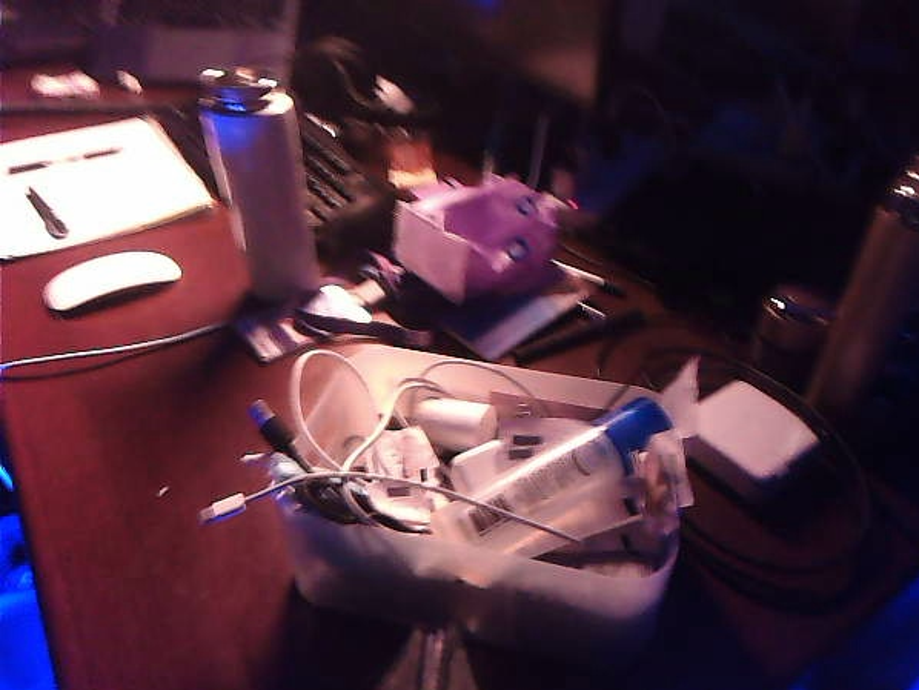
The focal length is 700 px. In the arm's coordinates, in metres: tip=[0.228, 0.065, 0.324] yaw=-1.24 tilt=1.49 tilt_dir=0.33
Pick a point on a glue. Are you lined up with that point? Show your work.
Glue: pixel (561, 463)
Spot straight below the gripper: below the picture
Offset right in the picture ~ 0.044 m
Offset up in the picture ~ 0.231 m
Picture right, in the arm's axes = (cos(yaw), sin(yaw)) = (cos(-1.24), sin(-1.24)) = (0.325, -0.946)
Picture up, in the arm's axes = (-sin(yaw), cos(yaw)) = (0.946, 0.325)
Move = offset right * picture right + offset up * picture up = 0.044 * (0.325, -0.946) + 0.231 * (0.946, 0.325) = (0.233, 0.033) m
Goal = tip + move = (0.228, 0.065) + (0.233, 0.033) = (0.461, 0.098) m
Length of the move = sqrt(0.233**2 + 0.033**2) = 0.235 m
Lined up (within 0.02 m)? 0.235 >= 0.02, so no
